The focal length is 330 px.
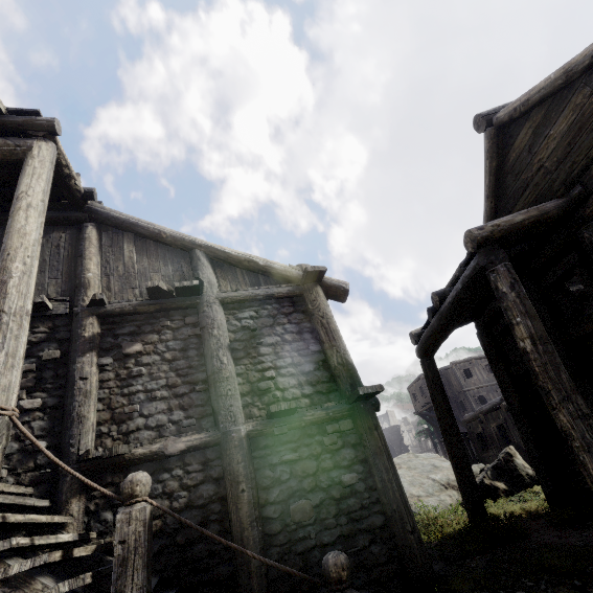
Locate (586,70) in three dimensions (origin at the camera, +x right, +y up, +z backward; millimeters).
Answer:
(4917, 3826, -5869)

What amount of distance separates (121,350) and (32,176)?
3266 mm

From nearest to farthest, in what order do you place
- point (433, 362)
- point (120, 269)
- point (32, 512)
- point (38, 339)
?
point (32, 512) → point (38, 339) → point (120, 269) → point (433, 362)

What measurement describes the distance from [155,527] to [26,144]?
6624 mm

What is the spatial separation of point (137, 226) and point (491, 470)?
45.7ft

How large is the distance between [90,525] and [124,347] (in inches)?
112

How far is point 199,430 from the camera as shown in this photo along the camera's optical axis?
5644 mm

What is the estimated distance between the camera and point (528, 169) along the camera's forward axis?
24.6 ft

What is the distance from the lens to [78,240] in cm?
753

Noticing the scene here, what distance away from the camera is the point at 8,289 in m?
4.21

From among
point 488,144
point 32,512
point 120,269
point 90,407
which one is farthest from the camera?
point 488,144

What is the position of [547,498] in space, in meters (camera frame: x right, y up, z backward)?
(6.05, -4.90, -8.06)

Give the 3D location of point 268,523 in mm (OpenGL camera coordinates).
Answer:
(-444, -3521, -5080)

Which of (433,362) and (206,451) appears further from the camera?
(433,362)

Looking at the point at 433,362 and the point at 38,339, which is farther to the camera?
the point at 433,362

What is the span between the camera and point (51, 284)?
268 inches

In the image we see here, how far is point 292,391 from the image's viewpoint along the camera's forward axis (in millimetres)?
6403

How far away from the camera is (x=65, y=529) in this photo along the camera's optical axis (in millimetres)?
4551

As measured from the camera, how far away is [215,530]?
4.92m

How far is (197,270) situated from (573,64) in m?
7.98

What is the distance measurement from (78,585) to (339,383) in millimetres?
4751

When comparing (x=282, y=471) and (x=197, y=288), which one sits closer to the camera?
(x=282, y=471)

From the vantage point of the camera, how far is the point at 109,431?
5458 mm
